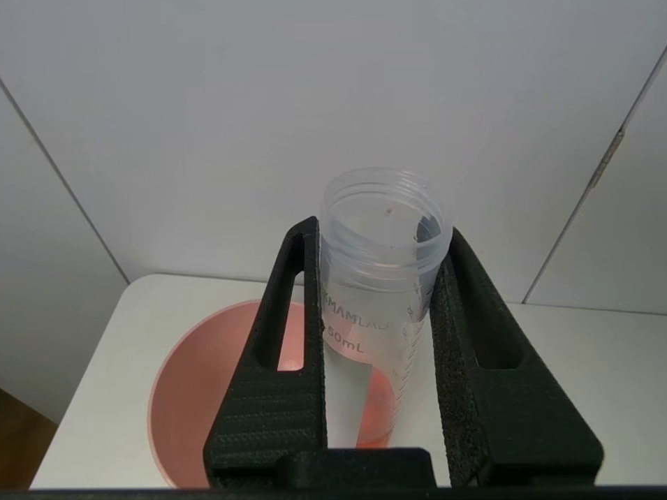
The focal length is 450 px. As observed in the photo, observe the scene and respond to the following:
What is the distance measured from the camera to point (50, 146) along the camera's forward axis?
0.331m

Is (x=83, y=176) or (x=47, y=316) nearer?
(x=83, y=176)

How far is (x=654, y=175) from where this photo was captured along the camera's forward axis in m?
0.299

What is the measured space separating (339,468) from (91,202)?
0.382 metres

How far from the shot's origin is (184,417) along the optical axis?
0.331 m

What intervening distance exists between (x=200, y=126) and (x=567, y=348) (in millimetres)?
363

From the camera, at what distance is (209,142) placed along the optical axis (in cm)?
31.5

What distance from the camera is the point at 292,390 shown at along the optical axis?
7.7 cm

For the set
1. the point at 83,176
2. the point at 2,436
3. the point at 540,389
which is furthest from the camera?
the point at 2,436

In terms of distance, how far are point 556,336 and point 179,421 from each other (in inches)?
13.07

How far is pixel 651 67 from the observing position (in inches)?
9.53

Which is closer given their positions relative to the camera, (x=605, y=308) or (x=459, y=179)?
(x=459, y=179)

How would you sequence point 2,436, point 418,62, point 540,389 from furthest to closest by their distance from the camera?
point 2,436, point 418,62, point 540,389

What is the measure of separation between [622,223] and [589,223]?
23mm

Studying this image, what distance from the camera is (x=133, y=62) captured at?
271mm

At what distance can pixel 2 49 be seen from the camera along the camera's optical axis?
27.1 cm

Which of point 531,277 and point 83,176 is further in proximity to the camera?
point 531,277

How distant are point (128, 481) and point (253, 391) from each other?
349 millimetres

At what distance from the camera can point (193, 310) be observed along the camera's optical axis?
0.437 m

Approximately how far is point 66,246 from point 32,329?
9.82 inches

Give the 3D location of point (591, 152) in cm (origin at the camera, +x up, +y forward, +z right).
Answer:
(6.3, 29.0, 16.8)

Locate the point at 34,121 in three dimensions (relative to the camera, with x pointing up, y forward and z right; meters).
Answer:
(0.090, 0.313, -0.210)

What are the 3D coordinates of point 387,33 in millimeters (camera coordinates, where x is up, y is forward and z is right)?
(118, 243, 29)
